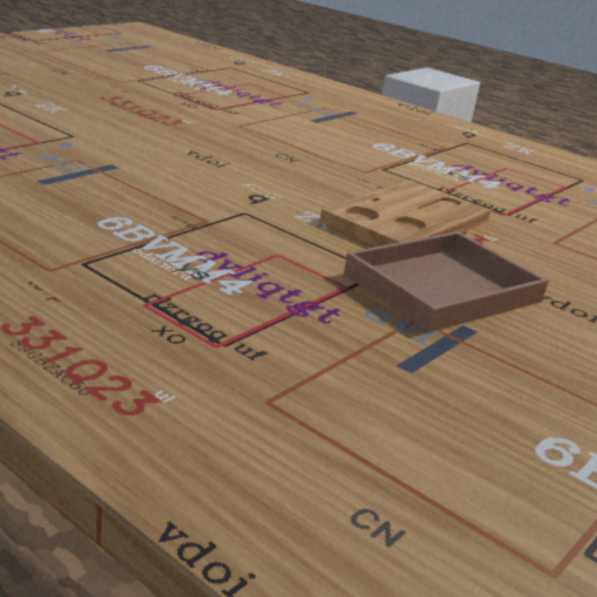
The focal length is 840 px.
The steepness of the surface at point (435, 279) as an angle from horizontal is 0°.
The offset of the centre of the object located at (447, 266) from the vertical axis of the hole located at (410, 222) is 3.8 inches.
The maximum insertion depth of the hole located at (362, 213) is 0.2 inches.
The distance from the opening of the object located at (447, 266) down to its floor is 0.6 inches.
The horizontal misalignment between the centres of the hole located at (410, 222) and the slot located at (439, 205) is 2.4 inches.
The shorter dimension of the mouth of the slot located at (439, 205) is 0.8 inches.
